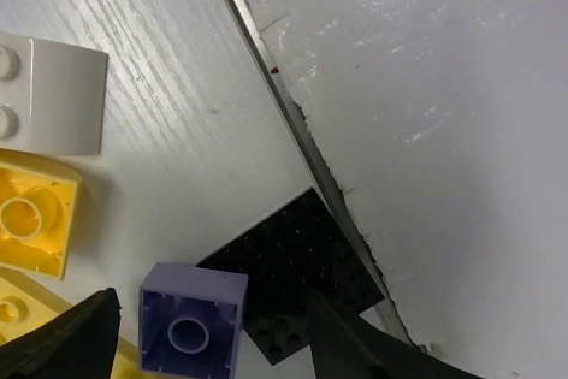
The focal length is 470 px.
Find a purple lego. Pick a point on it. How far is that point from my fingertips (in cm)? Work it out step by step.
Where the fingertips would meet: at (211, 304), depth ≈ 14.9 cm
Purple lego: at (193, 306), depth ≈ 14.6 cm
Forward = object depth − fingertip depth = 14.6 − 14.9 = -0.3 cm
Right of the fingertips ≈ -0.6 cm
Down from the fingertips ≈ 0.0 cm
Total distance = √(forward² + right² + down²) = √((-0.3)² + (-0.6)² + 0.0²) = 0.7 cm
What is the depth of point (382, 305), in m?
0.17
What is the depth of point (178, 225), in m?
0.16
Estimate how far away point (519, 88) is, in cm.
13.9
